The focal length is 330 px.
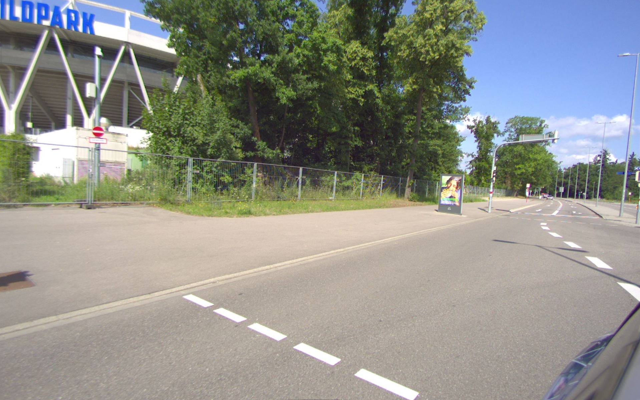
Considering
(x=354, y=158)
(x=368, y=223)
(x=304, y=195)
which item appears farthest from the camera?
(x=354, y=158)

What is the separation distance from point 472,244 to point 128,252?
8526mm

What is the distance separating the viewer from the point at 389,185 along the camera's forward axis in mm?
34059

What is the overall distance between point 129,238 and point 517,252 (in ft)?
30.3

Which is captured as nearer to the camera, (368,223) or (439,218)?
(368,223)

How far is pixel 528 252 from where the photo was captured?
8488 millimetres

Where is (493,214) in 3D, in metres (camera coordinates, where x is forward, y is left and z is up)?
(23.17, -12.01, -0.94)

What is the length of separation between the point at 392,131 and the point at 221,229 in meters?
26.1

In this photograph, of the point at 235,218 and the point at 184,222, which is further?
the point at 235,218

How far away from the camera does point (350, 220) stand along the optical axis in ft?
42.3

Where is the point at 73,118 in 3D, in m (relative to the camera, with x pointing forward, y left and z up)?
(67.81, 50.85, 16.17)

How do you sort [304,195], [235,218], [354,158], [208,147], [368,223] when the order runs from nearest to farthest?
[235,218], [368,223], [208,147], [304,195], [354,158]

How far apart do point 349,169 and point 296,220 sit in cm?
1634

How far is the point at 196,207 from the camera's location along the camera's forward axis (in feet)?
41.9

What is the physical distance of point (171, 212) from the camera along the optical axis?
11.5 metres

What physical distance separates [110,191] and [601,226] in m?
22.5

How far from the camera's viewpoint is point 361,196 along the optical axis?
2465 cm

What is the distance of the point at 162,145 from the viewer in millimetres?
15355

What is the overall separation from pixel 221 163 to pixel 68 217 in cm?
782

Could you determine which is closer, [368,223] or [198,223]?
[198,223]

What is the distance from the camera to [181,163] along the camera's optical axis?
15.4 m

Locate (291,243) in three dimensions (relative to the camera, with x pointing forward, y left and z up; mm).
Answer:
(8083, 686, -1017)

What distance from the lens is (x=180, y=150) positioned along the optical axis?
14869 mm
